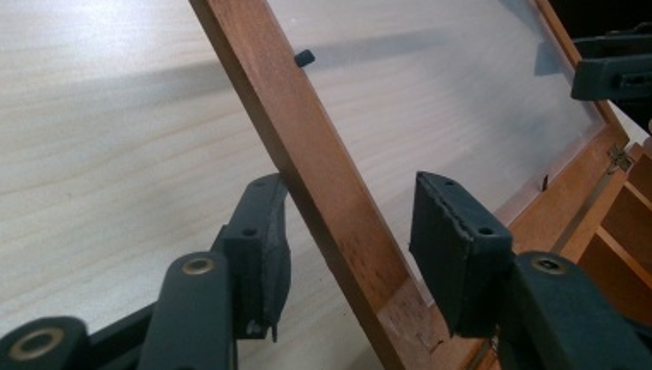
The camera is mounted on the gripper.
Prompt: Depth ordering question: point (x=587, y=158) in front of point (x=48, y=9) relative to the camera?
Response: no

Prompt: What's the depth to point (x=38, y=175)?
Response: 0.130 m

Prompt: What distance is point (x=580, y=52) from the camera at?
Response: 0.265 m

Prompt: what is distance of point (x=444, y=273) to the camera
Response: 0.079 m

Prompt: Compared with point (x=31, y=274), is point (x=175, y=103) farther from the camera?
Response: yes

Prompt: need distance point (x=175, y=103) to point (x=587, y=158)
Response: 0.225 m

